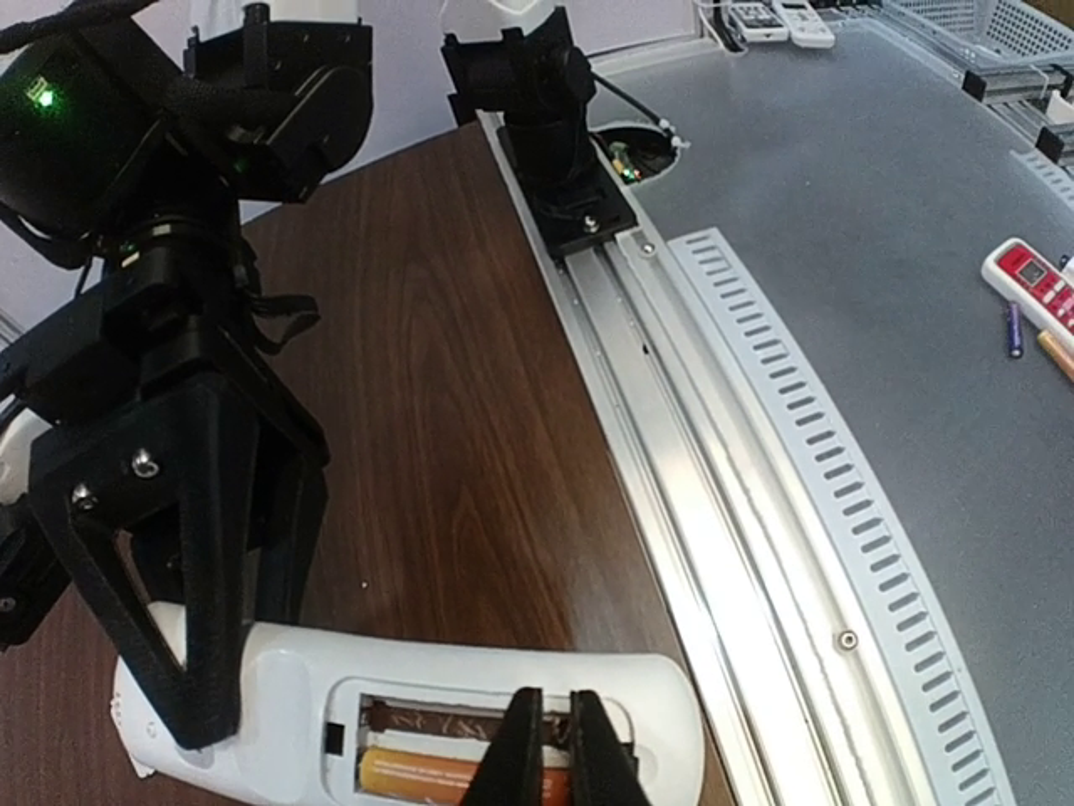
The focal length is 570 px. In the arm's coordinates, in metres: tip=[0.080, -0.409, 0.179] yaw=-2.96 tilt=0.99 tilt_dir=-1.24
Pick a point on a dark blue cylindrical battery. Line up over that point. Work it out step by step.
Dark blue cylindrical battery: at (1016, 348)
Spot straight below the gripper: (564, 713)
Error right in the picture ≈ 0.258 m
Error up in the picture ≈ 0.177 m
Picture right, in the arm's axes = (cos(yaw), sin(yaw)) = (cos(-2.96), sin(-2.96)) = (-0.984, -0.181)
Picture up, in the arm's axes = (-sin(yaw), cos(yaw)) = (0.181, -0.984)
Move = error right × picture right + error up × picture up = 0.258 × (-0.984, -0.181) + 0.177 × (0.181, -0.984) = (-0.222, -0.221) m
New position = tip + move = (0.080, -0.409) + (-0.222, -0.221) = (-0.142, -0.630) m
Distance to move = √((-0.222)² + (-0.221)²) = 0.313 m
Lined up before the move (within 0.02 m)? 0.313 ≥ 0.02, so no
